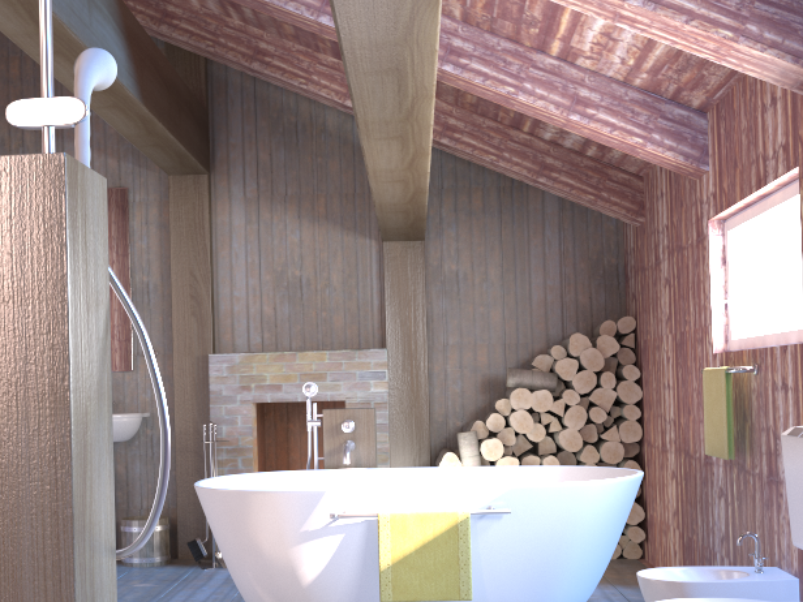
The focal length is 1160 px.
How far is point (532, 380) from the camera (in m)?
6.862
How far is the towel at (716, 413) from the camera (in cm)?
463.8
